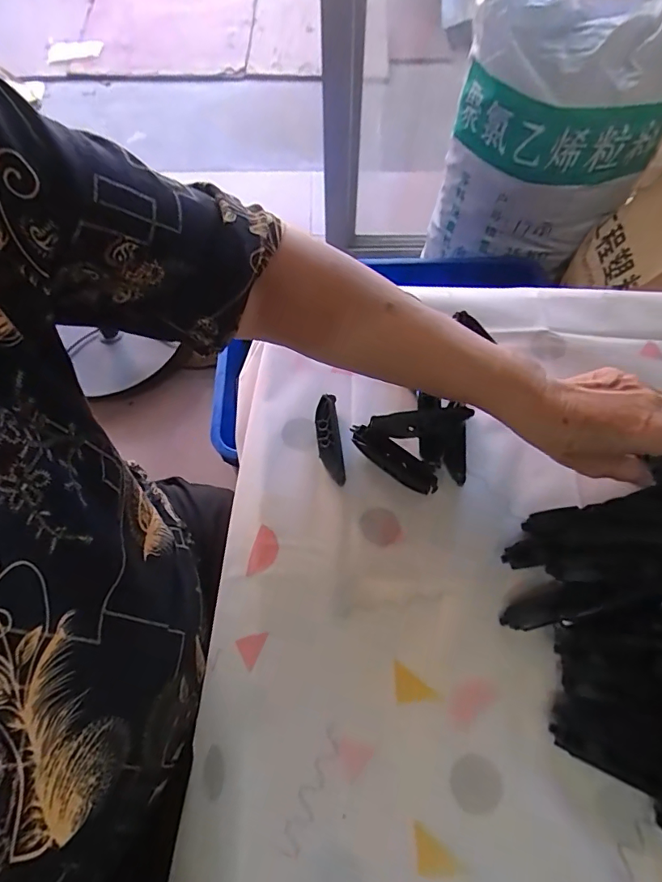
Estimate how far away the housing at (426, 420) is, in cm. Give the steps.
Edge pixels: (367, 427), (473, 413)
True size ≈ 8.6 cm
Size in the image = √((473 − 367)² + (427 − 413)²) = 107 px
Focal length ≈ 480 px
Distance = focal length × true size ÷ size in the image = 480 × 8.6 ÷ 107 = 38.6 cm
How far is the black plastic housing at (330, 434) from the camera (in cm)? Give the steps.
Edge pixels: (327, 394), (340, 486)
True size ≈ 7.8 cm
Size in the image = √((340 − 327)² + (486 − 394)²) = 93 px
Distance = focal length × true size ÷ size in the image = 480 × 7.8 ÷ 93 = 40.3 cm
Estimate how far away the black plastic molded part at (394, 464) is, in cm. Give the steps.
Edge pixels: (352, 429), (436, 490)
True size ≈ 8.3 cm
Size in the image = √((436 − 352)² + (490 − 429)²) = 104 px
Distance = focal length × true size ÷ size in the image = 480 × 8.3 ÷ 104 = 38.3 cm
